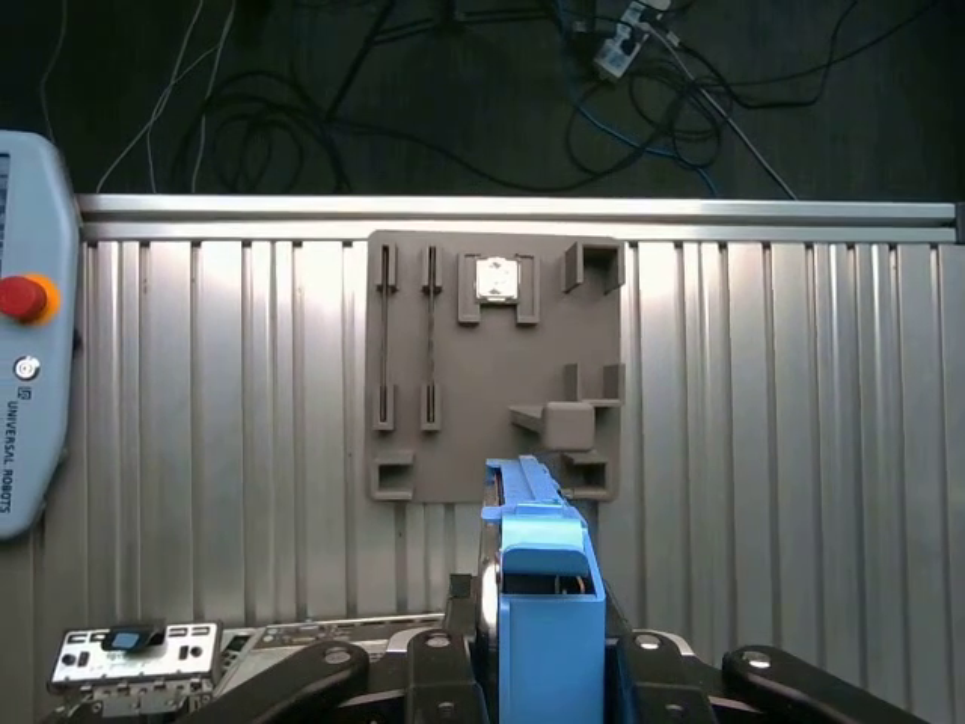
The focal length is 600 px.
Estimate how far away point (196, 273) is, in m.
0.472
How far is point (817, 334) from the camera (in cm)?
51.0
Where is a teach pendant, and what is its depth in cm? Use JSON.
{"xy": [23, 392], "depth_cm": 42.4}
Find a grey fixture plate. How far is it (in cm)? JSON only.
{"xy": [454, 364], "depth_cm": 47.5}
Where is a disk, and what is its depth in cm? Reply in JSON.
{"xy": [542, 605], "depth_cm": 11.3}
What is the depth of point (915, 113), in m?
1.353
